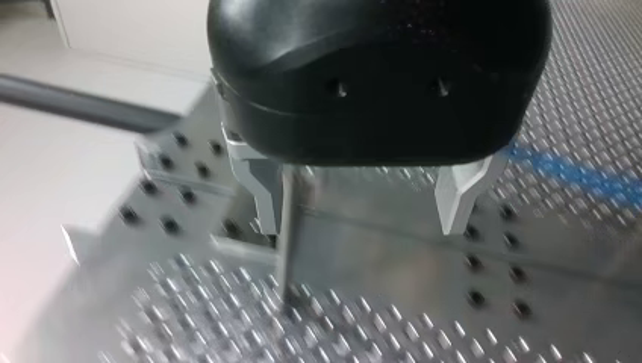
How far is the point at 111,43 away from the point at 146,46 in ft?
0.454

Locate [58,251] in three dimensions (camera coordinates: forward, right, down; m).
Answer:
(1.153, -0.665, 0.150)

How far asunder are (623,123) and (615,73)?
12.8 cm

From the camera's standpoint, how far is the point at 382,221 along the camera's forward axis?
350mm

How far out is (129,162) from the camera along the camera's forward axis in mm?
1409

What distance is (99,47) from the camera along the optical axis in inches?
68.15

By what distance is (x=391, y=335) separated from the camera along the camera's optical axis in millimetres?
282

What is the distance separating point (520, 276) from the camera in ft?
1.066

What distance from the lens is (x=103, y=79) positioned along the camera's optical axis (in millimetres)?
1674

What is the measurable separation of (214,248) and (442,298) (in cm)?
15.7

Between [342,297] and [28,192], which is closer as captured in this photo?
[342,297]

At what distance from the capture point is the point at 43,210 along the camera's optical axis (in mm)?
1241

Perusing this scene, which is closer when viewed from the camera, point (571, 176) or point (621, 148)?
point (571, 176)

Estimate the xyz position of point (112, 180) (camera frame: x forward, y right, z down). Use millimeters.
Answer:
(1346, -618, -32)

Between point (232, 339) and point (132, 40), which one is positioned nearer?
point (232, 339)

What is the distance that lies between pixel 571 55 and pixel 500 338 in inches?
18.73

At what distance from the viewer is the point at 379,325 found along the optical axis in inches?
11.21

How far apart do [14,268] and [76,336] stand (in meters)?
1.048

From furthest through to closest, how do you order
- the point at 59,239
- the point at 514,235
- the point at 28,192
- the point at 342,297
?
the point at 28,192 → the point at 59,239 → the point at 514,235 → the point at 342,297

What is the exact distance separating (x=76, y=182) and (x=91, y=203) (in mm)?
106

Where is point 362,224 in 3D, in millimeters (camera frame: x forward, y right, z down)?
(345, 28, 25)

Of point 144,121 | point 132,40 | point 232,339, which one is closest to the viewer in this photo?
point 232,339

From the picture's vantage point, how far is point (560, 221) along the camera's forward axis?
37.3 centimetres
